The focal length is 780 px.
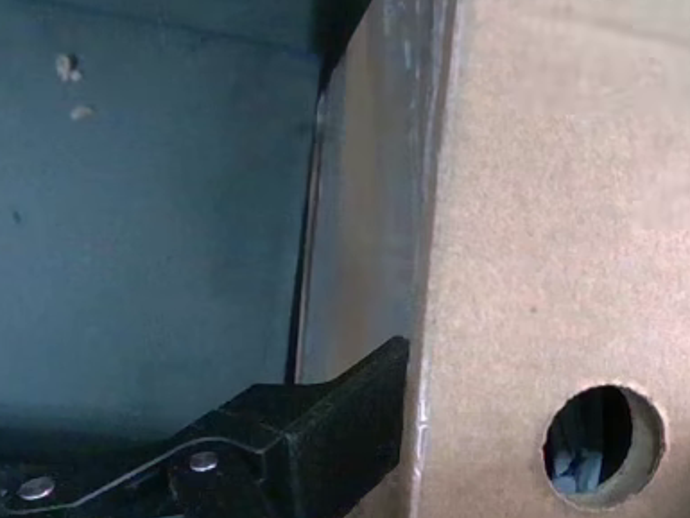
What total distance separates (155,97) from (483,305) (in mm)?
243

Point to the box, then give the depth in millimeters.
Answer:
(594,244), 114 millimeters

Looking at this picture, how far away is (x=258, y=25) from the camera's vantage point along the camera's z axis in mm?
320

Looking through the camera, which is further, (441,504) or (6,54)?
(6,54)

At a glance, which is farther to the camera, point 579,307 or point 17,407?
point 17,407

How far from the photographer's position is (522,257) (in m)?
0.114

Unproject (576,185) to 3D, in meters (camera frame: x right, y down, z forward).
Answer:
(0.034, -0.011, 0.114)

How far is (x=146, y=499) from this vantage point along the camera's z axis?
0.353 ft

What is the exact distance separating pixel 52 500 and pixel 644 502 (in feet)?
0.274

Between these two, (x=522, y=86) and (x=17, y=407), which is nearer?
(x=522, y=86)

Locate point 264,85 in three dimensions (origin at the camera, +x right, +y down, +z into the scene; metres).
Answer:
(-0.030, -0.069, 0.331)

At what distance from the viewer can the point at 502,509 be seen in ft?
0.371

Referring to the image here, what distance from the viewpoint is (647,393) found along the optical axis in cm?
11.4

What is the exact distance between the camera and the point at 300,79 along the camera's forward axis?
1.092ft

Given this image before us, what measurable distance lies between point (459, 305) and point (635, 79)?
0.043 m

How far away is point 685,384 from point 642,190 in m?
0.031

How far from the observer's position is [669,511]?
11.3cm

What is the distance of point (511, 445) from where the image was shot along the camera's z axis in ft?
0.371
